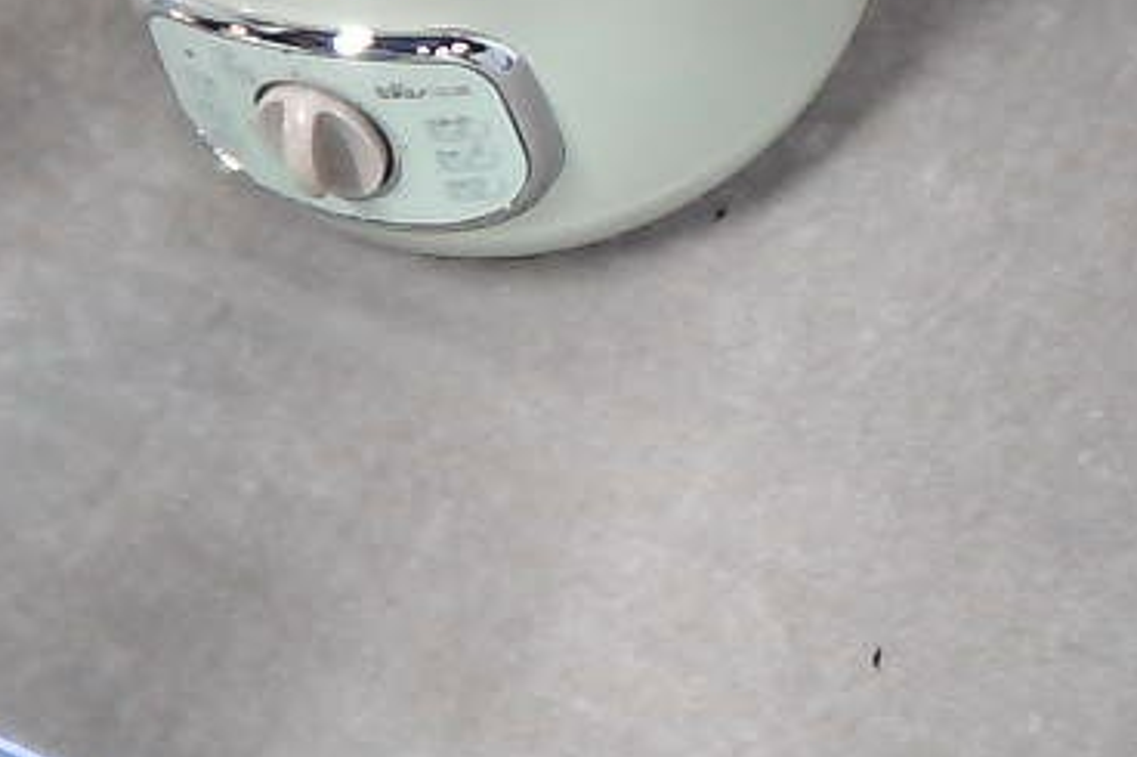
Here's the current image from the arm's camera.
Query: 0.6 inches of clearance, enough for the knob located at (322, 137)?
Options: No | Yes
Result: No
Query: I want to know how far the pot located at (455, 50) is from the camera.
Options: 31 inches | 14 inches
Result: 14 inches
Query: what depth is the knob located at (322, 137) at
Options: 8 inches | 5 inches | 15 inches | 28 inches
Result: 15 inches
